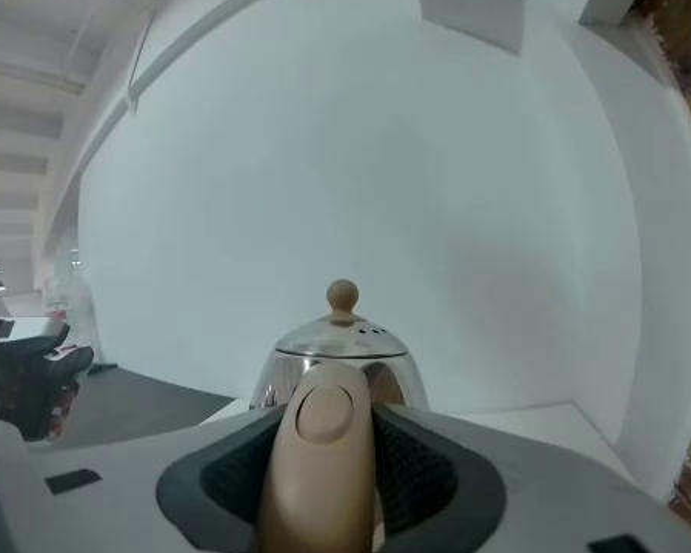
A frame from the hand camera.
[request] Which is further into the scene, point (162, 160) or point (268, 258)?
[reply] point (162, 160)
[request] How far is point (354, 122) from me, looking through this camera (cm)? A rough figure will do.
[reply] 42
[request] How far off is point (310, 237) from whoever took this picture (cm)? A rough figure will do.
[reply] 46
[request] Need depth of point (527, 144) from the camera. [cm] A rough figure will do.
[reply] 32
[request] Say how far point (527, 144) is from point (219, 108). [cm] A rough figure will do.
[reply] 74
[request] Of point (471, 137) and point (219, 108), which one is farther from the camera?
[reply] point (219, 108)
